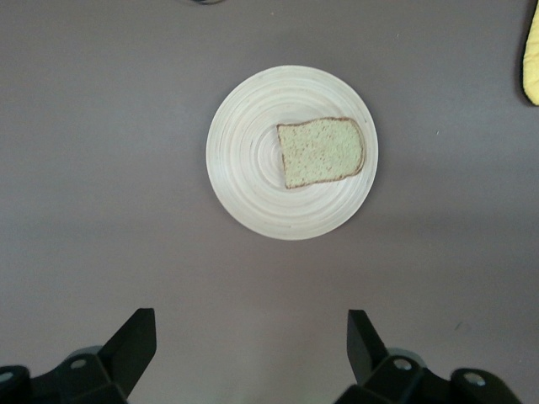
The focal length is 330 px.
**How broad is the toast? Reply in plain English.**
Roughly 145 millimetres.

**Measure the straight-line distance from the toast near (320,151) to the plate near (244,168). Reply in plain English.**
My estimate is 142 millimetres.

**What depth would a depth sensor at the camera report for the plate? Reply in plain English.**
605 millimetres.

